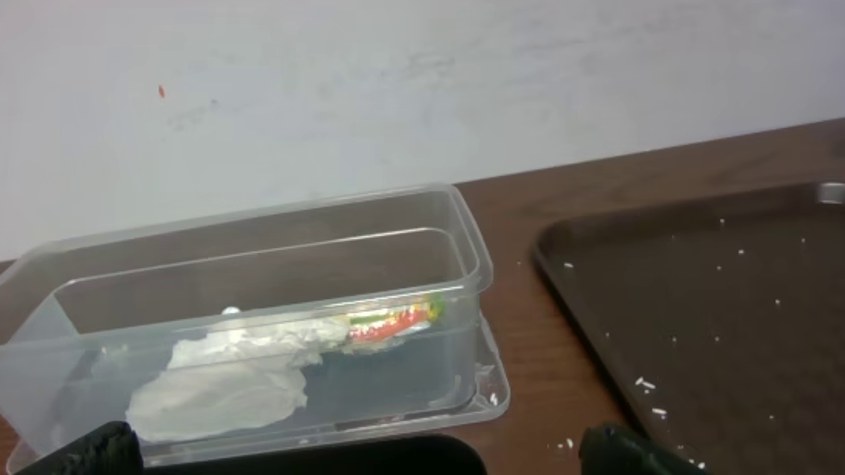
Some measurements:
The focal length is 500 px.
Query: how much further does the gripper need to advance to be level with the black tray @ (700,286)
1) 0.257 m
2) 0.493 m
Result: 1) 0.257 m
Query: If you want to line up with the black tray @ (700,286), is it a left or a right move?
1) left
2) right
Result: 2) right
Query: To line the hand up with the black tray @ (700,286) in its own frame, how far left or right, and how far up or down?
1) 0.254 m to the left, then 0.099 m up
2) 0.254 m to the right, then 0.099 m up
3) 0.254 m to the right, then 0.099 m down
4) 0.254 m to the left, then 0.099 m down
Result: 3) 0.254 m to the right, then 0.099 m down
